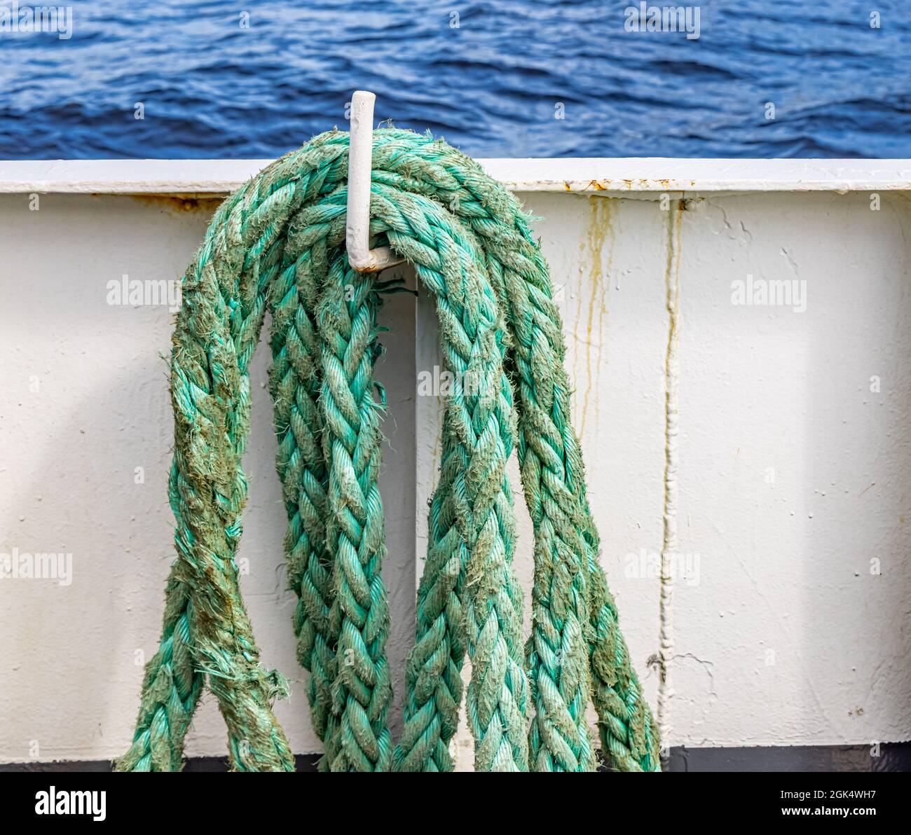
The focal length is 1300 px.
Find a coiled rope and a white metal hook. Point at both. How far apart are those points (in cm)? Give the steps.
Coiled rope: at (345, 489), depth ≈ 125.6 cm
White metal hook: at (361, 188), depth ≈ 120.2 cm
Difference in the image plane ≈ 28.3 cm
Depth difference = 125.6 - 120.2 = 5.4 cm
Straight-line distance = sqrt(difference in the image plane^2 + depth difference^2) = sqrt(28.3^2 + 5.4^2) = 28.8 cm
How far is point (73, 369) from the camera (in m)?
1.39
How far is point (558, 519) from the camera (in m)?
1.28
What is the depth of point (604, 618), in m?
1.35
